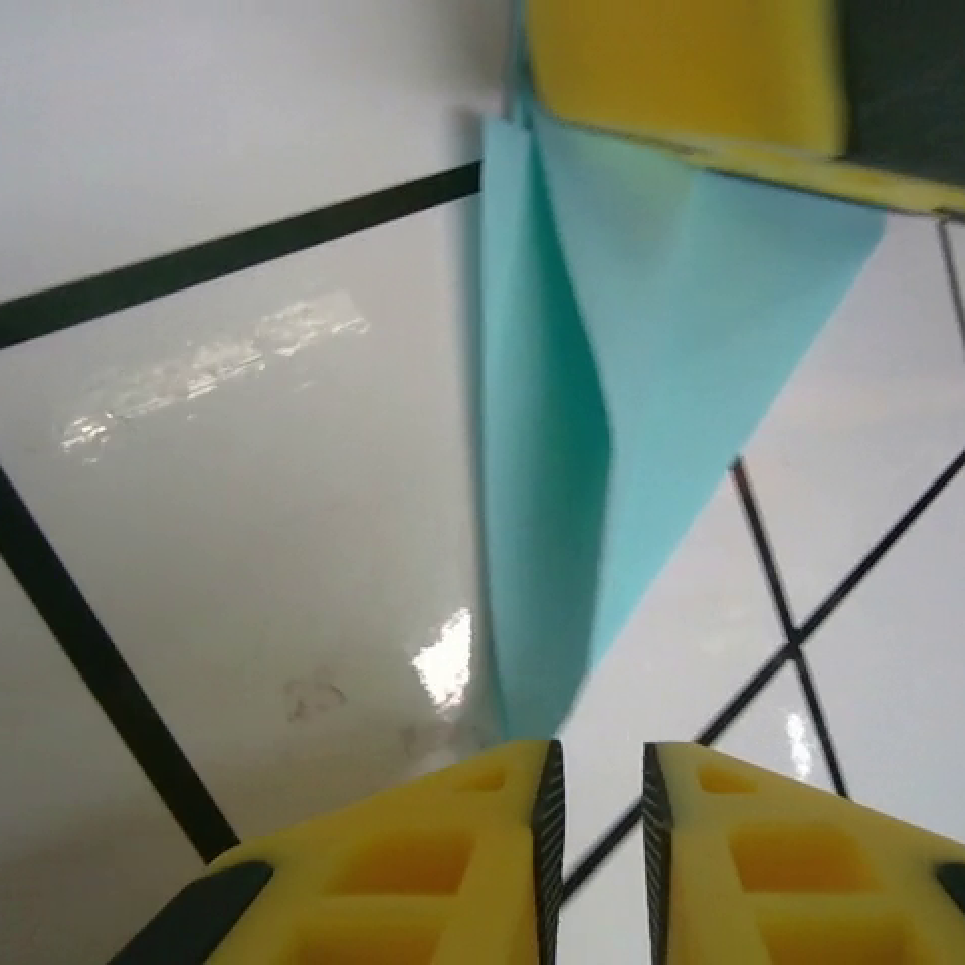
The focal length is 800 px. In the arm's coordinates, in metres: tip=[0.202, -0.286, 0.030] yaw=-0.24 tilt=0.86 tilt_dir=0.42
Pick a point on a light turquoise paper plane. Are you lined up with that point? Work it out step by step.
Light turquoise paper plane: at (658, 292)
Spot straight below the gripper: (490, 734)
Offset right in the image ≈ 0.032 m
Offset up in the image ≈ 0.068 m
Image right, in the arm's axes = (cos(yaw), sin(yaw)) = (cos(-0.24), sin(-0.24)) = (0.971, -0.238)
Image up, in the arm's axes = (-sin(yaw), cos(yaw)) = (0.238, 0.971)
Move = offset right · image right + offset up · image up = 0.032 · (0.971, -0.238) + 0.068 · (0.238, 0.971) = (0.047, 0.058) m
Target = tip + move = (0.202, -0.286) + (0.047, 0.058) = (0.249, -0.228) m
Length of the move = √(0.047² + 0.058²) = 0.075 m
Lined up (within 0.02 m)? 0.075 ≥ 0.02, so no
